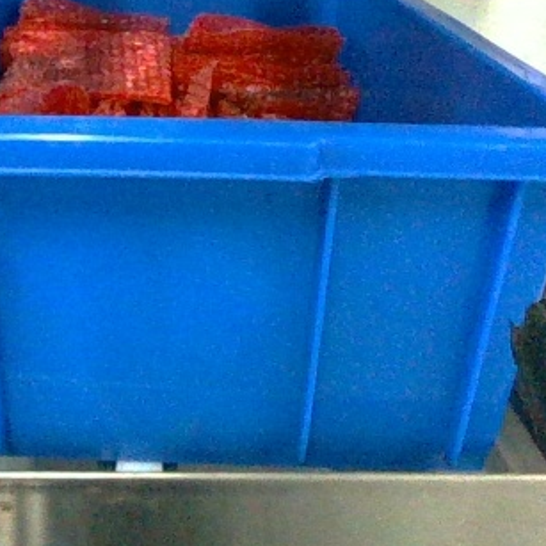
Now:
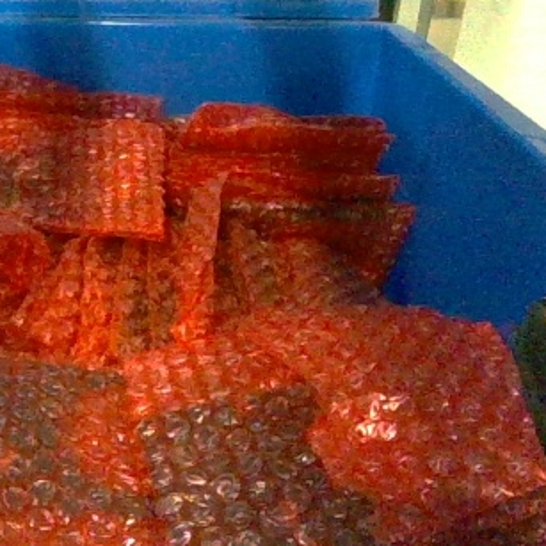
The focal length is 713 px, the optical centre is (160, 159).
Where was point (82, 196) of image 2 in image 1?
[110, 76]
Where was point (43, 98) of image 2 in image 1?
[75, 18]
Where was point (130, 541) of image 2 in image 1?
hidden
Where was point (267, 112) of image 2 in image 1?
[249, 23]
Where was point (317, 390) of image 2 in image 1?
hidden
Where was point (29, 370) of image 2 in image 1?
hidden
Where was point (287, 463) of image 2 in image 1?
hidden
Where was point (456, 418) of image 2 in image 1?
hidden
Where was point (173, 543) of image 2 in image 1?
hidden
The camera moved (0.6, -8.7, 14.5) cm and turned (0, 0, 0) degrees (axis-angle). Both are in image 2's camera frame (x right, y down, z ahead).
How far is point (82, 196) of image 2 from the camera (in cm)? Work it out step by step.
Match in image 1: (110, 76)
Lens distortion: small
With the camera's turn undone = (110, 76) rotated by (0, 0, 0) degrees = (110, 76)
Parallax in y = 76 - 196 = -120 px
Pixels from centre = 76 - 159 = -83 px
Depth = (focal length * move down - pixels from centre * move ahead) / parallax = (713 * (-8.7) - (-83) * 14.5) / (-120) = (-6203.1 - (-1203.5)) / (-120) = -4999.6 / (-120) = 41.7 cm
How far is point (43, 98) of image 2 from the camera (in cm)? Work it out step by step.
Match in image 1: (75, 18)
Lens distortion: small
With the camera's turn undone = (75, 18) rotated by (0, 0, 0) degrees = (75, 18)
Parallax in y = 18 - 98 = -80 px
Pixels from centre = 18 - 159 = -141 px
Depth = (focal length * move down - pixels from centre * move ahead) / parallax = (713 * (-8.7) - (-141) * 14.5) / (-80) = (-6203.1 - (-2044.5)) / (-80) = -4158.6 / (-80) = 52.0 cm
